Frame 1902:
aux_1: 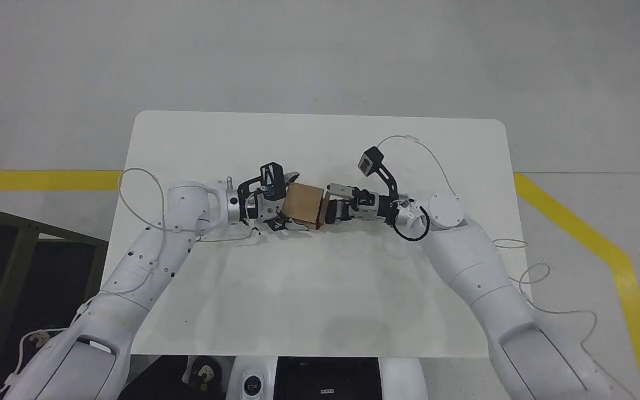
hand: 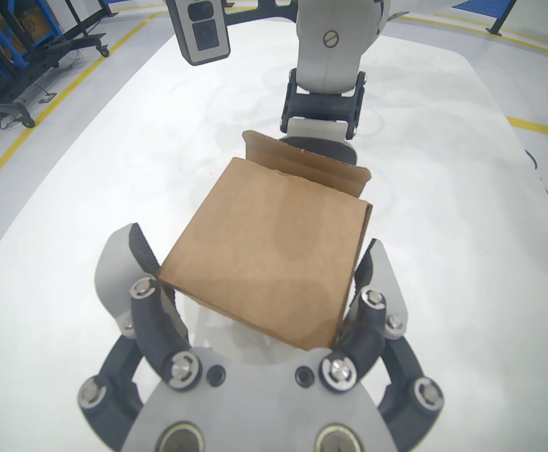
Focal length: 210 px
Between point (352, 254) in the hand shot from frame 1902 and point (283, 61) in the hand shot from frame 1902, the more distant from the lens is point (283, 61) in the hand shot from frame 1902.
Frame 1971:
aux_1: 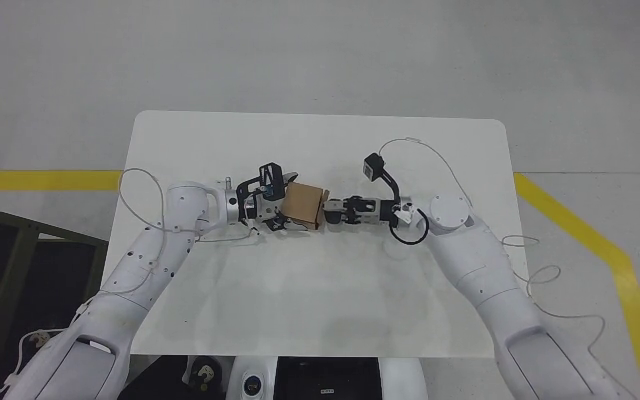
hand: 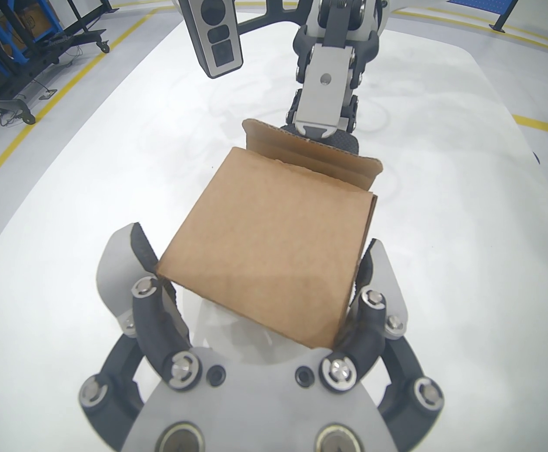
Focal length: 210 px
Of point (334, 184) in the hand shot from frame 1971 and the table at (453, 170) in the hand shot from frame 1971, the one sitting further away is the table at (453, 170) in the hand shot from frame 1971.
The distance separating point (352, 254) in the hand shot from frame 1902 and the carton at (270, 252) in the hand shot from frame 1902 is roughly 0.039 m.
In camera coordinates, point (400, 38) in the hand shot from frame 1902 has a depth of 1.779 m.
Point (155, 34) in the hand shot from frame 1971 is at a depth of 1.778 m.
